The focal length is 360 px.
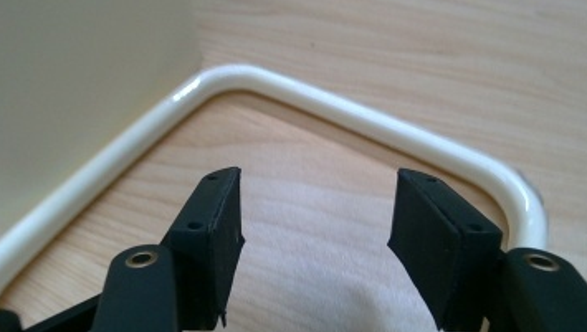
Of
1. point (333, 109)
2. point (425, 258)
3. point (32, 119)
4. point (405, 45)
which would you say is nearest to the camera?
point (425, 258)

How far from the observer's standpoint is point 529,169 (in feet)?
0.514

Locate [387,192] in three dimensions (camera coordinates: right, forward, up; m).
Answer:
(0.039, 0.150, -0.011)

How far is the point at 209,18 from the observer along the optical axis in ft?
0.757

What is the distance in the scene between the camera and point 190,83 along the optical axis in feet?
0.593

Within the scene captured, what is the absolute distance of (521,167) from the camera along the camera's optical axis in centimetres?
15.7

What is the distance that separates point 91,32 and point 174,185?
0.066 meters

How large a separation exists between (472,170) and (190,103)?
0.435 ft

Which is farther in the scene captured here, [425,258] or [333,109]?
[333,109]

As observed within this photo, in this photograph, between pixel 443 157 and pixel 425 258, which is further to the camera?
pixel 443 157

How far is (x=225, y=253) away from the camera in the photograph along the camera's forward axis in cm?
8.2

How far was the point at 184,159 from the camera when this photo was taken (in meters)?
0.162

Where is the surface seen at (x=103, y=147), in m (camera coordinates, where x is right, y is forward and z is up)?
(-0.083, 0.156, 0.008)

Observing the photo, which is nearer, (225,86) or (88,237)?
(88,237)

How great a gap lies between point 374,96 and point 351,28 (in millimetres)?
61

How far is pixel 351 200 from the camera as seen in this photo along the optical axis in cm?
14.8

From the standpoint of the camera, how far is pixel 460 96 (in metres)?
0.185

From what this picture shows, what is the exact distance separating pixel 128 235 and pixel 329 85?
0.121 metres

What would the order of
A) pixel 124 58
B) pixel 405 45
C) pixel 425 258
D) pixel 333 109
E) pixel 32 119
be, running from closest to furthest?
pixel 425 258 → pixel 32 119 → pixel 124 58 → pixel 333 109 → pixel 405 45

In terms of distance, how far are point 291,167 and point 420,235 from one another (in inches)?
3.28

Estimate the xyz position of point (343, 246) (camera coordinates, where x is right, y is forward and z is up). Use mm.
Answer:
(19, 136, -31)

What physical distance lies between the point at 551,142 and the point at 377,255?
0.103 metres

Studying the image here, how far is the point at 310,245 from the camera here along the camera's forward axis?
0.136 meters
